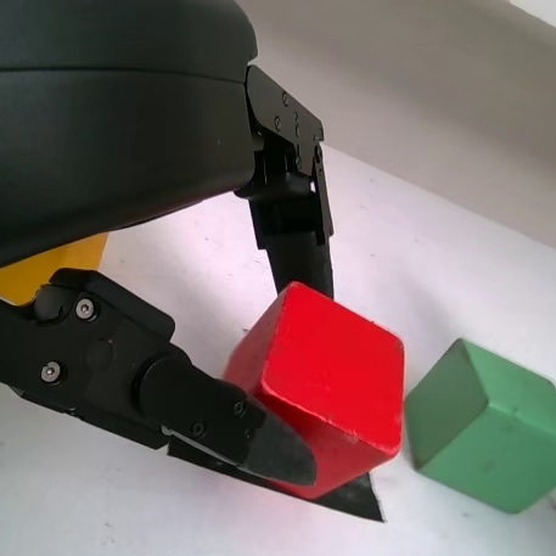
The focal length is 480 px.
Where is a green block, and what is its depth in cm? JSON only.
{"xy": [496, 434], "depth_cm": 19.8}
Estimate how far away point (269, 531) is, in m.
0.162
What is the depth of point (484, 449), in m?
0.203
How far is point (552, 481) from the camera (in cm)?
20.5
